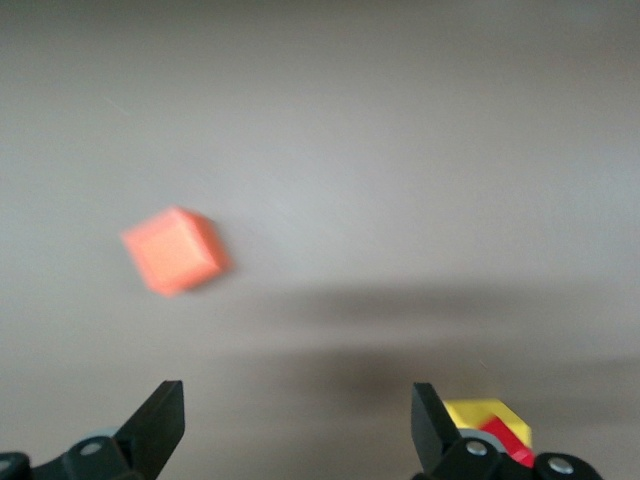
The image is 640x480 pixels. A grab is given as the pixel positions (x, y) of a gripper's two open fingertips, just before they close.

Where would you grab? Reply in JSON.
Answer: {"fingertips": [[137, 269], [233, 230]]}

